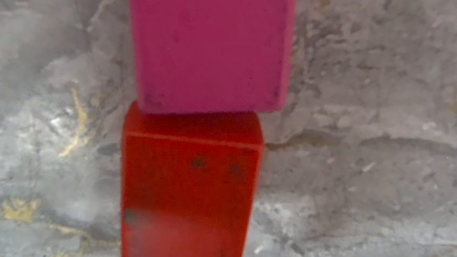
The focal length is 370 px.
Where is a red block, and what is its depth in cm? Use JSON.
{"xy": [192, 158], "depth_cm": 7.1}
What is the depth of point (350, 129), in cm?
8.8
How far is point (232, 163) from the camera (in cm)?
7.2
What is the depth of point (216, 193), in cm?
7.5
